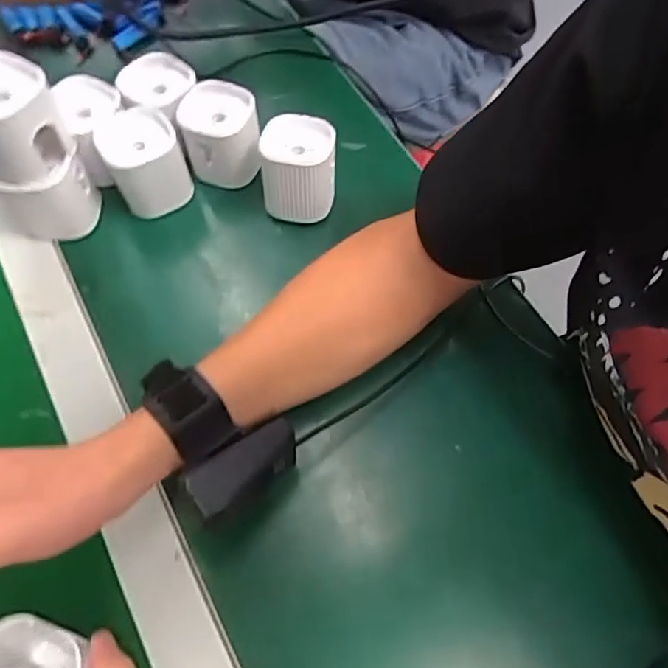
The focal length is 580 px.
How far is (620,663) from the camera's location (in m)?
0.337

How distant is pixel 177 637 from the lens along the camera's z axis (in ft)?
1.198

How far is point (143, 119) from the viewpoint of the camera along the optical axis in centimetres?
45.6

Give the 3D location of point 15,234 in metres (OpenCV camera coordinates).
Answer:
(-0.250, -0.080, 0.479)

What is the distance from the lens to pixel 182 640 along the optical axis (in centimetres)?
36.4

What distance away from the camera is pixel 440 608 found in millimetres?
380

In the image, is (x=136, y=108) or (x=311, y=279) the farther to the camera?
(x=136, y=108)

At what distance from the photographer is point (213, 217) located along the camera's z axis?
19.57 inches

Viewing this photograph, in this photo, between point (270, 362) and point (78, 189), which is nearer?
point (270, 362)

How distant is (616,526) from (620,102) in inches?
10.63

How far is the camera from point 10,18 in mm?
591

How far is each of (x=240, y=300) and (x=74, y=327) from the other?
0.124 meters

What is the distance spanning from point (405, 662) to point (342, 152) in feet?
1.299

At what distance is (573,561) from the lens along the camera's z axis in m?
0.372

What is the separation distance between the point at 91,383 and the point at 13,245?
0.425 feet

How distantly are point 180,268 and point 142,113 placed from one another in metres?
0.122

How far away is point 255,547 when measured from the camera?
1.281ft

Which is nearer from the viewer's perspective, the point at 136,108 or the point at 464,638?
the point at 464,638

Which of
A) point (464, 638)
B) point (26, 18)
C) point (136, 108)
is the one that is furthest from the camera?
point (26, 18)

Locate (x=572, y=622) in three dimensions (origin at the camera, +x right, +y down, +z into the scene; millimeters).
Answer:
(148, 177, 357)

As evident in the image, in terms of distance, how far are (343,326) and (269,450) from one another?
9.2cm

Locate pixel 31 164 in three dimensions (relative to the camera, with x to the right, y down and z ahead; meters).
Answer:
(-0.208, -0.118, 0.416)

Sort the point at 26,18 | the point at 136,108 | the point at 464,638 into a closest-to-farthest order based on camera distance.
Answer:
the point at 464,638, the point at 136,108, the point at 26,18
